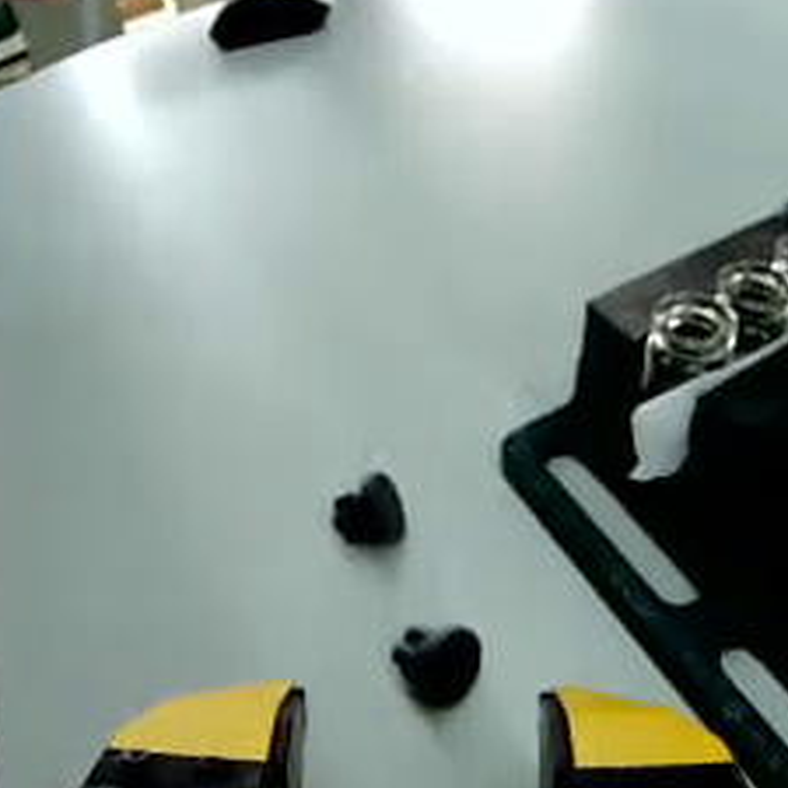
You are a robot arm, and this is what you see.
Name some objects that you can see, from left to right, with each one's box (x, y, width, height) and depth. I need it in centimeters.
- small black rubber stopper: [333, 473, 73, 73], 18.2 cm
- small black rubber stopper: [392, 627, 91, 84], 14.8 cm

